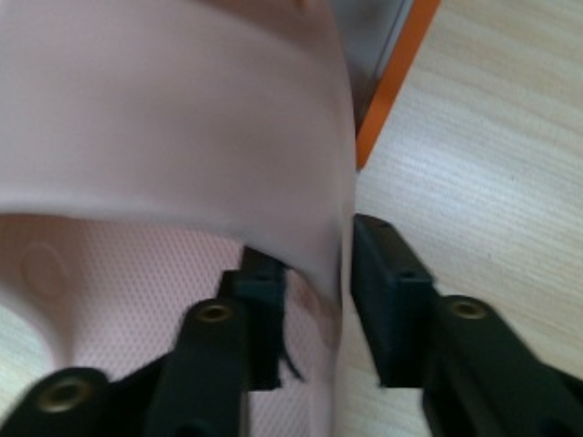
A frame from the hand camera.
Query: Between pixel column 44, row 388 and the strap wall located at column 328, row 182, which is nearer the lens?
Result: pixel column 44, row 388
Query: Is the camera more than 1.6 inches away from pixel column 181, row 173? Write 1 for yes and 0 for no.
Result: 1
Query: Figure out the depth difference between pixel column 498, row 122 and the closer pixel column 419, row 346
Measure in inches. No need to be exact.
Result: 4
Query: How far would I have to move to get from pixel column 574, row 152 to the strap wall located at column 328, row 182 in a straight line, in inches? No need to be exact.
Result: 5
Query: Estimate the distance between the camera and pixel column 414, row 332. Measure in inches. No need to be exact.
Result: 3
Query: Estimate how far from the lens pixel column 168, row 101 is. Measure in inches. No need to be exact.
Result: 3
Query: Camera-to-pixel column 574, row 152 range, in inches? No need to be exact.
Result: 7
